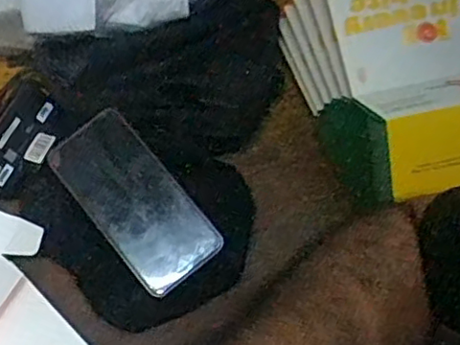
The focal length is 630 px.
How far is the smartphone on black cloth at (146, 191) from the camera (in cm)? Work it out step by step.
Edge pixels: (77, 129), (192, 273)
True size: about 16.1 cm
Apparent size = sqrt((192 - 77)^2 + (273 - 129)^2) = 184 px
Depth = focal length * true size / apparent size = 630 * 16.1 / 184 = 55.1 cm
